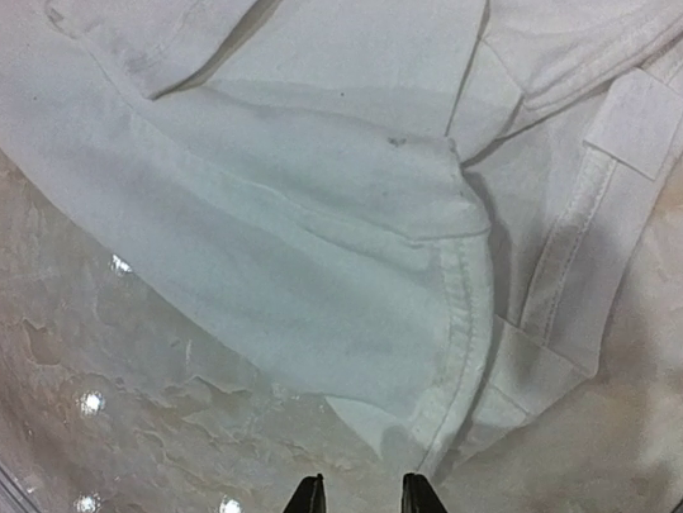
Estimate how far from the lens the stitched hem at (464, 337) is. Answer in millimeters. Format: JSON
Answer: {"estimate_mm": 127}
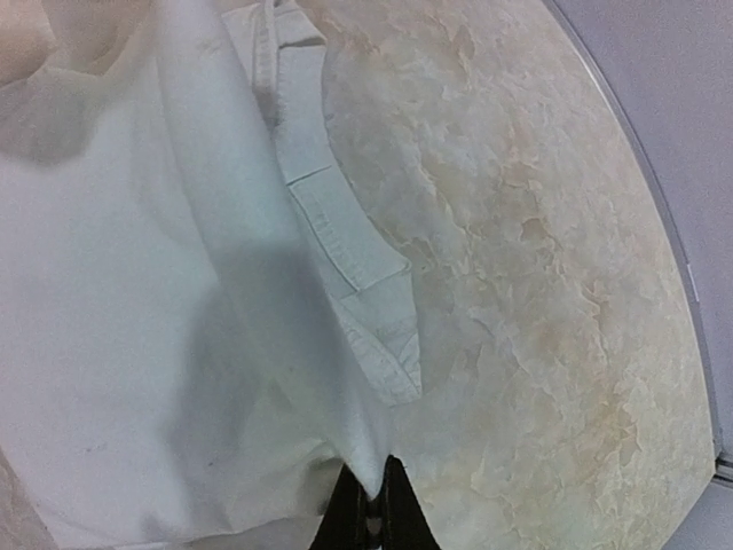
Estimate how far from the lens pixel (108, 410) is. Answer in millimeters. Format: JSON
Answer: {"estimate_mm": 132}
